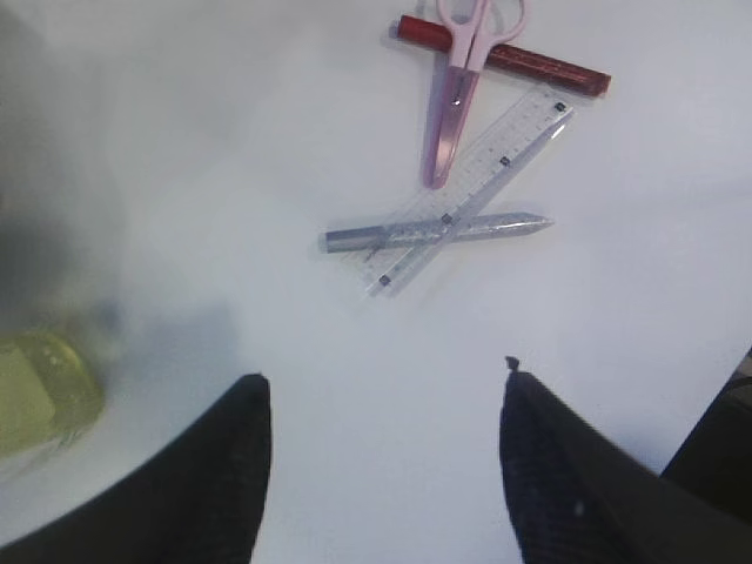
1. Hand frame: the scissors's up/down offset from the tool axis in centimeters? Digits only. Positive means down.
-7.2
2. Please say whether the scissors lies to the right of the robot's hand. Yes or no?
Yes.
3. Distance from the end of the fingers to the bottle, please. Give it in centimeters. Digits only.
20.8
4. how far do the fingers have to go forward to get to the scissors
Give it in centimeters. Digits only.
25.6
